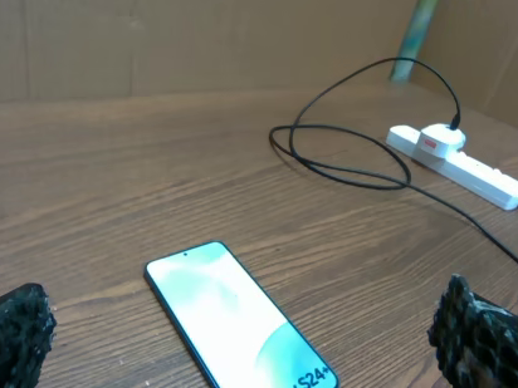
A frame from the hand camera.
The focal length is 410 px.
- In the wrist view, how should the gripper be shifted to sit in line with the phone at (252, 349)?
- Roughly 0.1 cm right and 16.6 cm down.
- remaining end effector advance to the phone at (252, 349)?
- 12.4 cm or so.
